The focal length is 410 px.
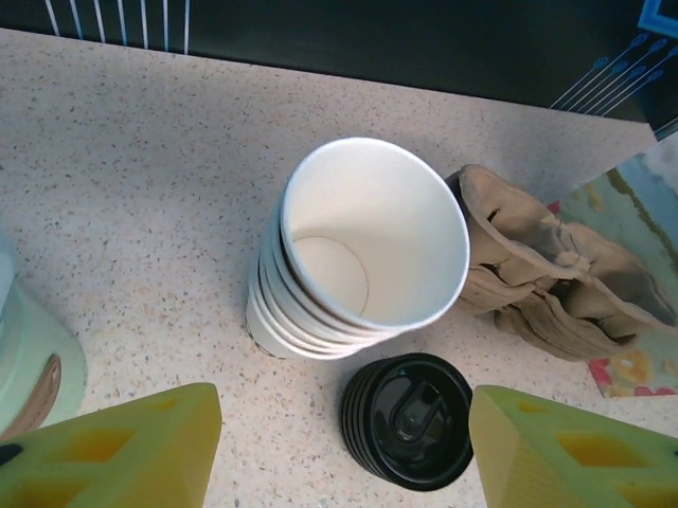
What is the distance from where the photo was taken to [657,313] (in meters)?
0.335

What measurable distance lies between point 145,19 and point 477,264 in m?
0.365

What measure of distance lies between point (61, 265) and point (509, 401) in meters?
0.328

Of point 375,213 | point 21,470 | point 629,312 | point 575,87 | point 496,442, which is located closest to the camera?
point 21,470

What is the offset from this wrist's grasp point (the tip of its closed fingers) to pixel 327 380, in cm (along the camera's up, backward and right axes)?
(-7.0, -24.6, -1.0)

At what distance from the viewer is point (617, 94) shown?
59.6 centimetres

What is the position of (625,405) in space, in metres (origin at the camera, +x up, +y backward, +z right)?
(-0.164, -0.440, 0.309)

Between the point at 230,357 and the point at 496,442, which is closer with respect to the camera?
the point at 496,442

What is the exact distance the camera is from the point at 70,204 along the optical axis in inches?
12.65

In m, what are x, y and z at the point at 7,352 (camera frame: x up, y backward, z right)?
(-0.038, -0.157, -0.127)

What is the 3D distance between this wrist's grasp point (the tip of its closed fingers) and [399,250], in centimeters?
13.9

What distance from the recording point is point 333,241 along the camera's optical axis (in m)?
0.256

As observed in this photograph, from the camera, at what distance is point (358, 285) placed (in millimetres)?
255

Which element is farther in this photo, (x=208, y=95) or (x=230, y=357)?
(x=208, y=95)

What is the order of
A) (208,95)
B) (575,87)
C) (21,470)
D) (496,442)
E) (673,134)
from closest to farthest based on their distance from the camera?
(21,470)
(496,442)
(673,134)
(208,95)
(575,87)

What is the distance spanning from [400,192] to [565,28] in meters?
0.412

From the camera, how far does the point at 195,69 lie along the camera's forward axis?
0.410 m

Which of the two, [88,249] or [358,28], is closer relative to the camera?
[88,249]

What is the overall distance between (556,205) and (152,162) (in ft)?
1.346

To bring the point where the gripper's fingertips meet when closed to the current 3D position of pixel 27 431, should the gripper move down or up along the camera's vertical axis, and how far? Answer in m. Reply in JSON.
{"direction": "down", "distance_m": 0.052}

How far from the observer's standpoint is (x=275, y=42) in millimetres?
420

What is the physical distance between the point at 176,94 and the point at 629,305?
428 millimetres

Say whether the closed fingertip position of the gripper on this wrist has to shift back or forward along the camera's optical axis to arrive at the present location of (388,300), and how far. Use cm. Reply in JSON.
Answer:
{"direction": "forward", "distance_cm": 13.8}

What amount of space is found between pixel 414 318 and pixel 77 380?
220 mm

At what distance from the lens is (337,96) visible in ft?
1.516

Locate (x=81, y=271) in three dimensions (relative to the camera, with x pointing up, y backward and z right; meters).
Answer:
(-0.014, -0.306, -0.193)

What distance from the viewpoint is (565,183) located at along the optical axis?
0.547 metres
